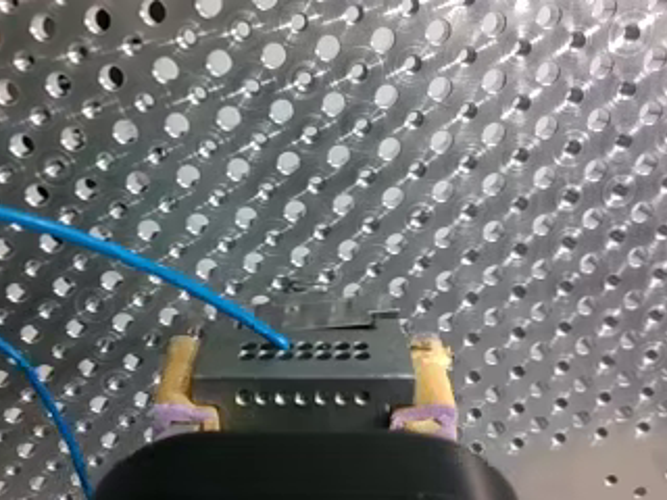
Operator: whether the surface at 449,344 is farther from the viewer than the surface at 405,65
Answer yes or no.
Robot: Yes.
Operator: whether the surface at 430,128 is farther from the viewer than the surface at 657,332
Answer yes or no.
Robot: No.
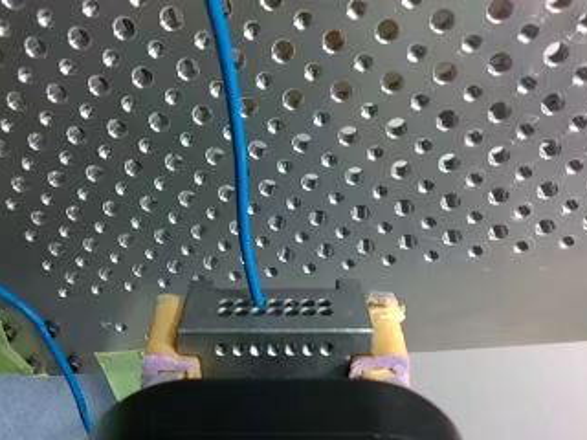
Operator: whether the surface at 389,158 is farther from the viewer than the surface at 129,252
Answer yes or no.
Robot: No.
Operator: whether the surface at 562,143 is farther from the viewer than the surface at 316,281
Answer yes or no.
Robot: No.
